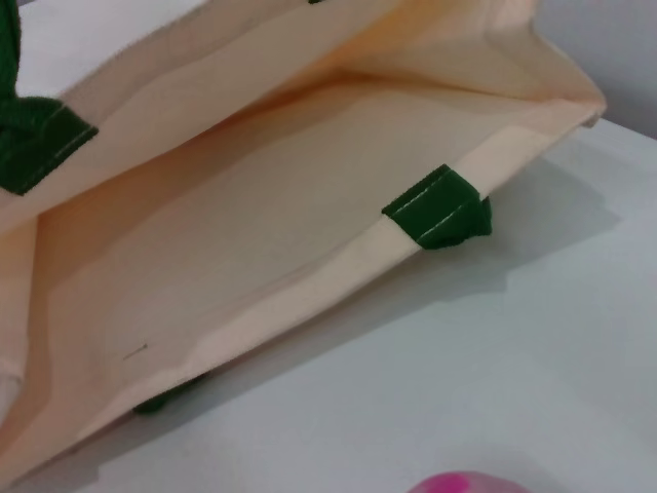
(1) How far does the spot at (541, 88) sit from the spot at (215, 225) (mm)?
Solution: Approximately 197 mm
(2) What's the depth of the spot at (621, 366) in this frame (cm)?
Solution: Approximately 29.3 cm
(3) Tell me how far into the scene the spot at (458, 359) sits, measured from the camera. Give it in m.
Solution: Approximately 0.308 m
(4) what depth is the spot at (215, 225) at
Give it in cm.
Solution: Approximately 36.6 cm
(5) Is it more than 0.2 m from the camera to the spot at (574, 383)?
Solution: Yes
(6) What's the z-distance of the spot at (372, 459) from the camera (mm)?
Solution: Approximately 281 mm
